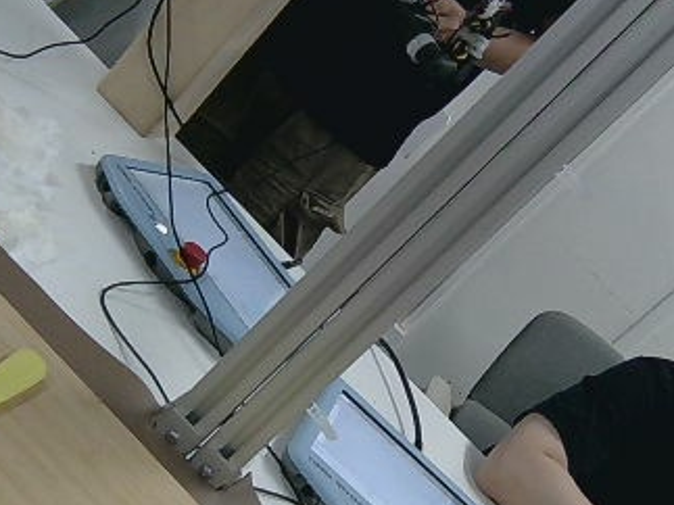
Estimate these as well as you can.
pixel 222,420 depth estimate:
0.64 m
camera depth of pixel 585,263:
2.47 m
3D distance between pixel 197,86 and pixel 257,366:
0.75 m
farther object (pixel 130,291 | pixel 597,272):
pixel 597,272
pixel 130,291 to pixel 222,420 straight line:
0.38 m
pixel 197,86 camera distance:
1.30 m
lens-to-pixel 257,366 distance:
0.62 m
